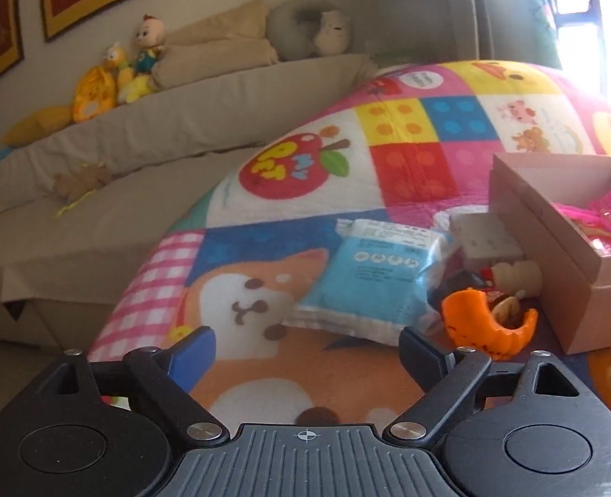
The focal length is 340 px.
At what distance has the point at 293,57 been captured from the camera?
110.2 centimetres

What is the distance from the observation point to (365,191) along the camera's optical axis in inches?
15.52

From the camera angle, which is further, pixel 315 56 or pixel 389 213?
pixel 315 56

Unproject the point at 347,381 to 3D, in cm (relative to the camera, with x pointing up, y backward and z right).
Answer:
(-7.6, -18.7, 2.4)

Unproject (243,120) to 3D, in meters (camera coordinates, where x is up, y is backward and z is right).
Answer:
(0.447, -1.138, -0.216)

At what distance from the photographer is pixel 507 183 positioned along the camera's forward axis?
0.260 metres

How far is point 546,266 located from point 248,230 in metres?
0.287

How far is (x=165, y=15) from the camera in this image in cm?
115.2

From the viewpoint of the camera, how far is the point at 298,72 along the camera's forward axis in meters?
1.074

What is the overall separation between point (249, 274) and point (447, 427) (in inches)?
9.93

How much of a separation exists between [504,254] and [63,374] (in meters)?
0.277

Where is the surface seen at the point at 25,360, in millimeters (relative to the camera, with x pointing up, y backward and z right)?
(-423, -927, -1050)

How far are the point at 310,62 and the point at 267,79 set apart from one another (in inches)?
6.35

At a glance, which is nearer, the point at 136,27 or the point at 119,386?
the point at 119,386

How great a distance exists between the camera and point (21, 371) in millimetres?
883

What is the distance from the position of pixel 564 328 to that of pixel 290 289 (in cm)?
20.5

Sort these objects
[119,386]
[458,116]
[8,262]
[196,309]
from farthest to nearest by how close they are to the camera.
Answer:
[8,262] → [458,116] → [196,309] → [119,386]

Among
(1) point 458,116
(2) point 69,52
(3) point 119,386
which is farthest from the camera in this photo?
(2) point 69,52

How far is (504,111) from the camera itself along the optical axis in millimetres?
445

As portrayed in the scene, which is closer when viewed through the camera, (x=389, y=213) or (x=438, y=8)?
(x=389, y=213)

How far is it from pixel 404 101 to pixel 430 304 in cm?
38.4

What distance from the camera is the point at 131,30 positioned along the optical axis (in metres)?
1.177

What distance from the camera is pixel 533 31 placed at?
1028 mm
